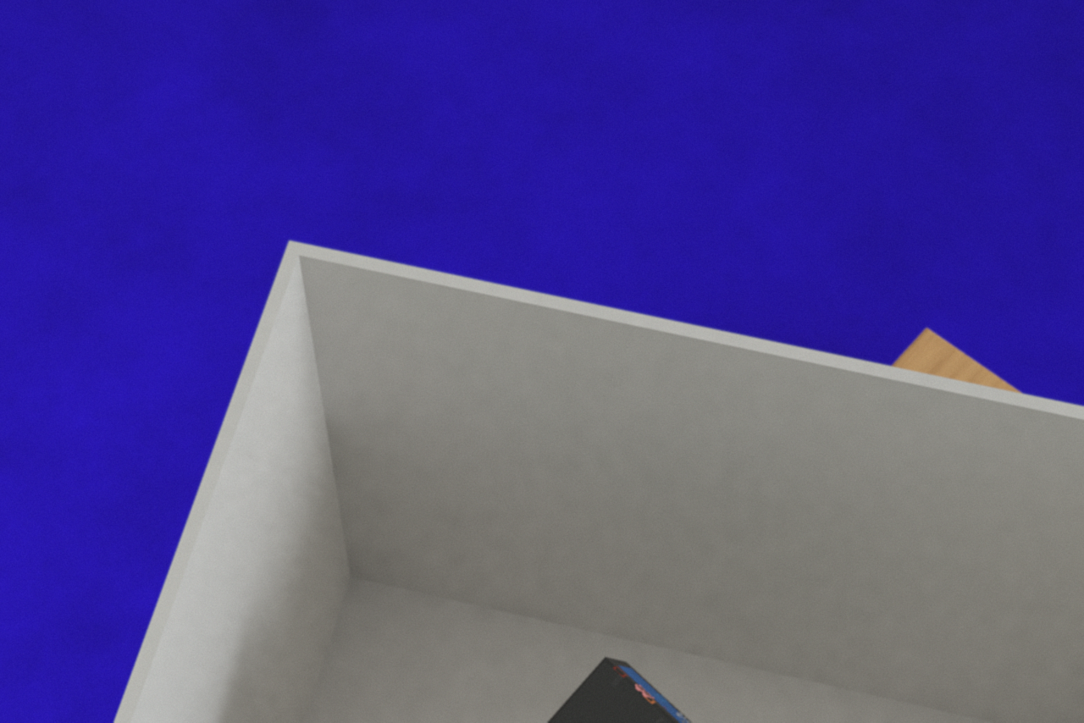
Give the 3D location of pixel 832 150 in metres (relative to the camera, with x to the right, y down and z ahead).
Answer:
(0.121, -0.088, 0.968)

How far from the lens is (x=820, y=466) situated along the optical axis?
0.707 m

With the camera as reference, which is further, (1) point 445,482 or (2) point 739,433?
(1) point 445,482

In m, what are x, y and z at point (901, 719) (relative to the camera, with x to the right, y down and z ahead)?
(0.129, 0.129, 0.835)

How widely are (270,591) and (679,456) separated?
136mm

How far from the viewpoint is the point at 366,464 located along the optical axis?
781mm

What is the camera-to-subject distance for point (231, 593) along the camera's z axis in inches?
26.89

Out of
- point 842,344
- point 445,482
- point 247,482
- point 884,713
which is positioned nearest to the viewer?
point 247,482

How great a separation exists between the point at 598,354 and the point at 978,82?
14.39 inches

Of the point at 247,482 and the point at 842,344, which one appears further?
the point at 842,344

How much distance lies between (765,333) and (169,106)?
270 mm

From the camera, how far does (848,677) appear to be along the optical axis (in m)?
0.832

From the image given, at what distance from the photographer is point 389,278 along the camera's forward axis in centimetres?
67.6

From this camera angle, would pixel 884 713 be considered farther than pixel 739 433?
Yes

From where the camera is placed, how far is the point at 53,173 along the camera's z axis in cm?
96.1

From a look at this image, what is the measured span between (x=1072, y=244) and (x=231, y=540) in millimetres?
422

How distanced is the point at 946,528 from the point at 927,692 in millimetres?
124

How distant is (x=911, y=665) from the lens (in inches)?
31.92

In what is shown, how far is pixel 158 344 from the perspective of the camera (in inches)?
36.16

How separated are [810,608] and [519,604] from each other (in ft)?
0.375

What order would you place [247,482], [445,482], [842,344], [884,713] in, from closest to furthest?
[247,482] → [445,482] → [884,713] → [842,344]

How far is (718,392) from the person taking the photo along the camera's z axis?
68.5 centimetres

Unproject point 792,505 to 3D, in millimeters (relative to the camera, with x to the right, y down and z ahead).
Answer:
(79, 46, 733)
